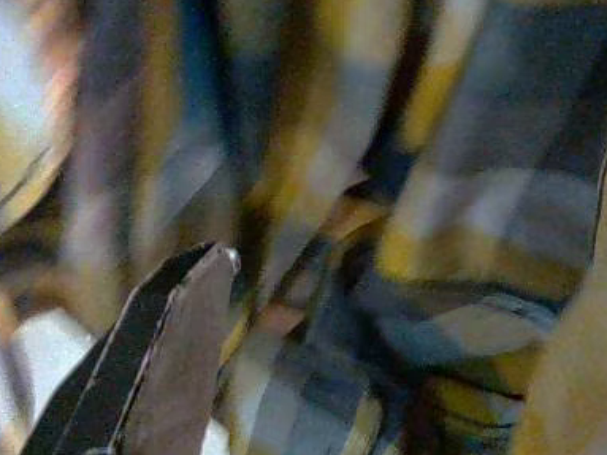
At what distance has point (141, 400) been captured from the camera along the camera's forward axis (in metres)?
0.080

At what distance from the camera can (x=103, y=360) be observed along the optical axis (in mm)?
82

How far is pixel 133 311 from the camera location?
88mm

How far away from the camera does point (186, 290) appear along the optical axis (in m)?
0.094

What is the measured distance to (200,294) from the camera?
100mm
